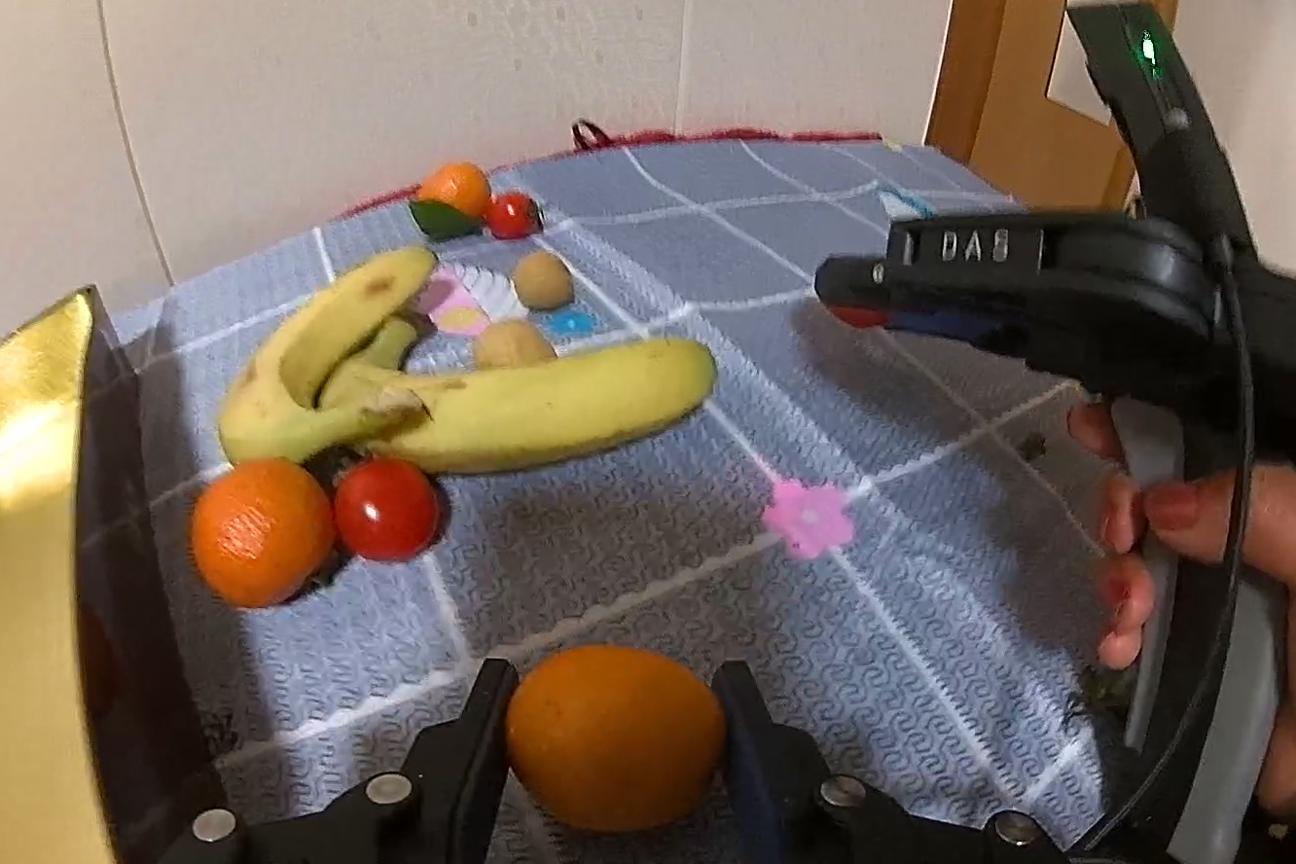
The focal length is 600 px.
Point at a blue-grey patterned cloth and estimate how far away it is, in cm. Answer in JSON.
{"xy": [910, 618], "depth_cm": 15.4}
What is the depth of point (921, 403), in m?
0.214
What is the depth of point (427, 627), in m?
0.149
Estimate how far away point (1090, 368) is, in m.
0.112
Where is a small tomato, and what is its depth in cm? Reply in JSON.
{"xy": [386, 511], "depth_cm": 14.8}
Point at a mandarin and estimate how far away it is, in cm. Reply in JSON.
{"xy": [263, 530], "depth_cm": 12.8}
